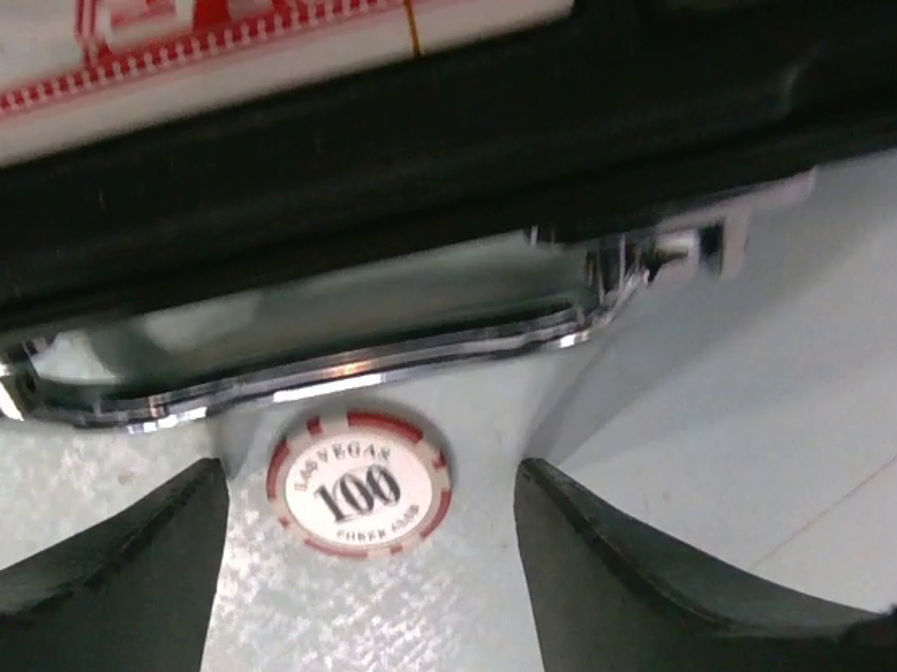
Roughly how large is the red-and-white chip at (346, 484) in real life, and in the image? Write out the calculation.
True size ≈ 4.0 cm
Edges: (267, 484), (450, 484)
Apparent size = 450 − 267 = 183 px
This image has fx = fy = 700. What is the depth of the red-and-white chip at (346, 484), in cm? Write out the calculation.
Distance from the camera = focal length × true size / apparent size = 700 × 4.0 / 183 = 15.3 cm
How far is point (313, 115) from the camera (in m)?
0.086
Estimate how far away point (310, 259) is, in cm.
8.6
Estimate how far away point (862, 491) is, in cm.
15.1
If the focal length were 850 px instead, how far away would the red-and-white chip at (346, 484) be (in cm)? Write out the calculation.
Distance from the camera = focal length × true size / apparent size = 850 × 4.0 / 183 = 18.6 cm
